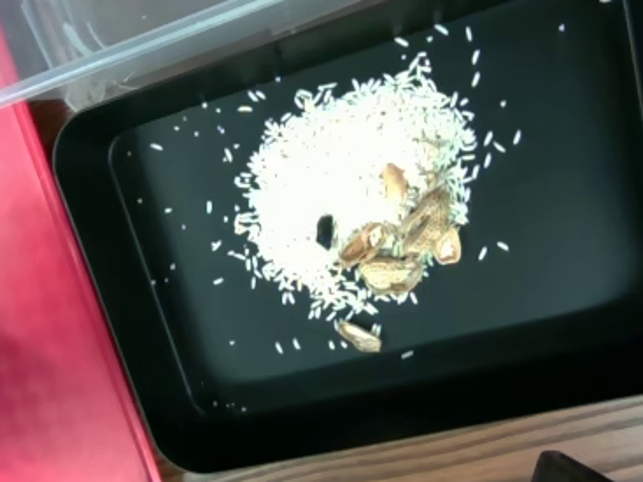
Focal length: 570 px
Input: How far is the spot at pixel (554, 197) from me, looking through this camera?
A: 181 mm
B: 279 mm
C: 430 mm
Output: B: 279 mm
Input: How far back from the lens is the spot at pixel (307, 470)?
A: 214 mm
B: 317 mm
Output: B: 317 mm
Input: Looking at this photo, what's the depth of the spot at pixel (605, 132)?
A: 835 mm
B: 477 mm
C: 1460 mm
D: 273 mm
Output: D: 273 mm
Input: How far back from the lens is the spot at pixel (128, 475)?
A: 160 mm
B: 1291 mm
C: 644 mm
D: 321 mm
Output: D: 321 mm
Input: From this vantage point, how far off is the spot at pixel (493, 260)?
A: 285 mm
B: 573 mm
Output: A: 285 mm
